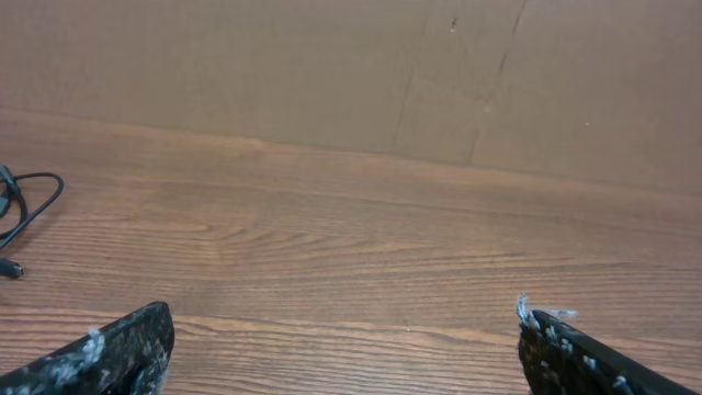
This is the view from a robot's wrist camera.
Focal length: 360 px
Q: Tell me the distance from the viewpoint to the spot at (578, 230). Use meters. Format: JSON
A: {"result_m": 0.513}
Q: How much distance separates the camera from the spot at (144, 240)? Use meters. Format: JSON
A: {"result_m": 0.348}
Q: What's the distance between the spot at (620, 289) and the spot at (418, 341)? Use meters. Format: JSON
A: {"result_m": 0.278}
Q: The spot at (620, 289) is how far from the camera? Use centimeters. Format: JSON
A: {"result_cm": 40.8}
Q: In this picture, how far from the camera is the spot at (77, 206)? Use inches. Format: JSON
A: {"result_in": 14.8}
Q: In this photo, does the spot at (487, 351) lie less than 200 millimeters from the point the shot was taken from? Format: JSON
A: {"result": false}
